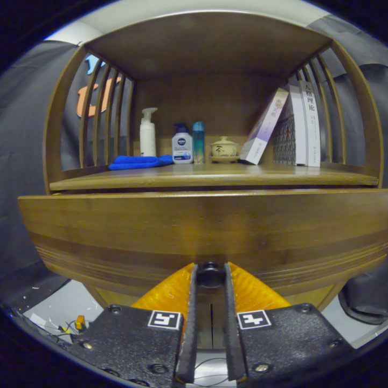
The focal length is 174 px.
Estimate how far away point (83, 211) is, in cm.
14.1
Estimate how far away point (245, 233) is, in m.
0.141
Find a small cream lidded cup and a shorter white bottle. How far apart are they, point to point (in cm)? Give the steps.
Small cream lidded cup: at (224, 148), depth ≈ 44.1 cm
Shorter white bottle: at (182, 143), depth ≈ 48.0 cm
Difference across the image ≈ 12.2 cm
Depth difference = 48.0 - 44.1 = 3.9 cm
Distance = √(difference across the image² + depth difference²) = √(12.2² + 3.9²) = 12.8 cm
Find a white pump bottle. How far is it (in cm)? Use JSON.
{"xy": [148, 134], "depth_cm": 43.6}
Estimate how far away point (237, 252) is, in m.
0.146
